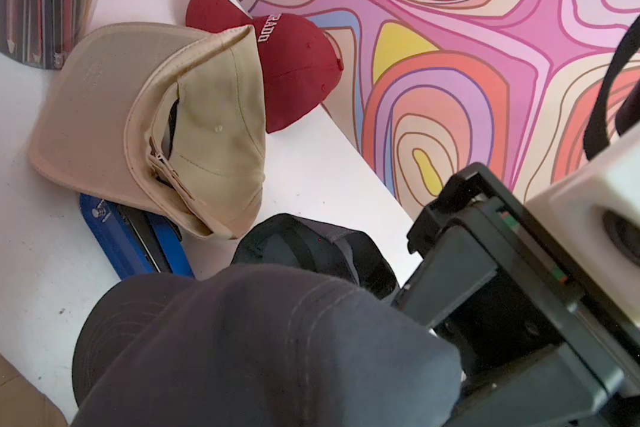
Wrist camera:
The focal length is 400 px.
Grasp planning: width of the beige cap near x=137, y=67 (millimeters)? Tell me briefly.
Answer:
That'd be about 218mm.
